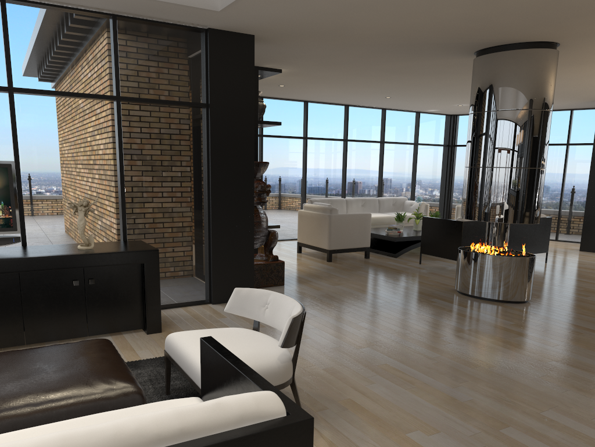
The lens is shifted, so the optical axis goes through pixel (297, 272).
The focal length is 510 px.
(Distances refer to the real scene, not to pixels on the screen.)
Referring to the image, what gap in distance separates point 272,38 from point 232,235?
2.06 metres

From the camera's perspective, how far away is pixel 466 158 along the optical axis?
593 centimetres

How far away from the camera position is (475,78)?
18.7 feet

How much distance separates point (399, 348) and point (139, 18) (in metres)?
3.71

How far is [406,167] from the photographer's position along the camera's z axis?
1171 cm

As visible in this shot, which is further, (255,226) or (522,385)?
(255,226)

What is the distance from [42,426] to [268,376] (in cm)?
115

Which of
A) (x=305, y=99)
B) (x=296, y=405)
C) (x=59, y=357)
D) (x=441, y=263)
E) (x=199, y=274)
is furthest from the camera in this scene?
(x=305, y=99)

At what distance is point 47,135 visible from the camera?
14.7ft

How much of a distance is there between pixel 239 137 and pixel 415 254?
15.5 feet

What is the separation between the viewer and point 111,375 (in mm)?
2409

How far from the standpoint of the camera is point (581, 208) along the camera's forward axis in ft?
35.2

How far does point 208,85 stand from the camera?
5034mm

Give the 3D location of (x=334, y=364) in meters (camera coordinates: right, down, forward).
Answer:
(0.28, 0.69, 3.85)

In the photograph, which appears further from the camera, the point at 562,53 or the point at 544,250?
the point at 544,250

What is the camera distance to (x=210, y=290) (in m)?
5.46

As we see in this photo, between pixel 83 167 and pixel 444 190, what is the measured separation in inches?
375

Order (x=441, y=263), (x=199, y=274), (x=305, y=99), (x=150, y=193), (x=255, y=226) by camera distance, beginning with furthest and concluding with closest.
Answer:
(x=305, y=99), (x=441, y=263), (x=255, y=226), (x=199, y=274), (x=150, y=193)

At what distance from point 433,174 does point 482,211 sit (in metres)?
6.75

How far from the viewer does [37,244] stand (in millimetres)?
4593

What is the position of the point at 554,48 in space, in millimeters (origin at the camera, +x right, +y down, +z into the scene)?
(2631, -2289, 5248)

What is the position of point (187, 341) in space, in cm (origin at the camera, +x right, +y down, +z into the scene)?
(-64, 40, 297)

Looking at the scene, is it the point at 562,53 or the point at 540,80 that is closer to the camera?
the point at 540,80
